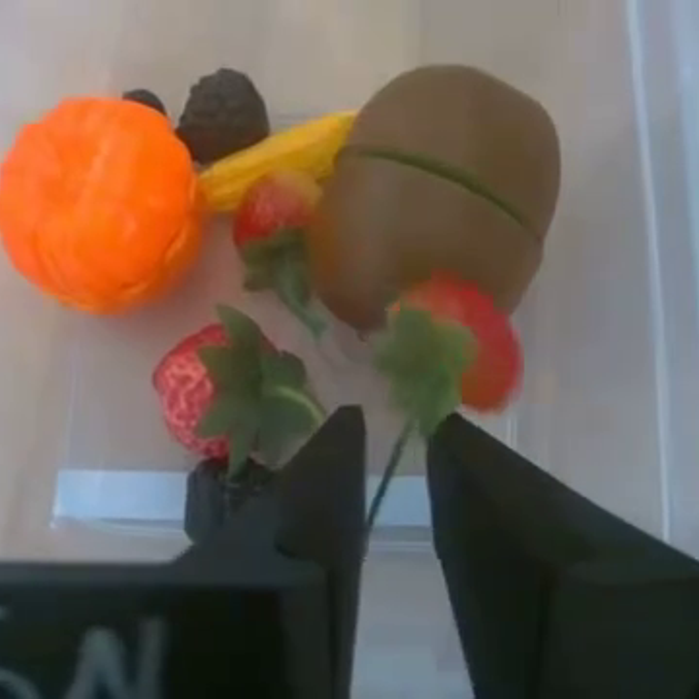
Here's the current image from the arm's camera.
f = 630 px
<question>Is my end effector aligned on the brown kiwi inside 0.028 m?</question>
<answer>no</answer>
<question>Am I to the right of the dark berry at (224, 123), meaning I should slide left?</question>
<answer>yes</answer>
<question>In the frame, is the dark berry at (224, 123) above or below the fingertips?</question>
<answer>above</answer>
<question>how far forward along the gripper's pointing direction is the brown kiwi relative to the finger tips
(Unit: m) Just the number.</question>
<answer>0.031</answer>
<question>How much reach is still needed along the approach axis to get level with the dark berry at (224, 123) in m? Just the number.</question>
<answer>0.073</answer>
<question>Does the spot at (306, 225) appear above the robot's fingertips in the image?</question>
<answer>yes</answer>
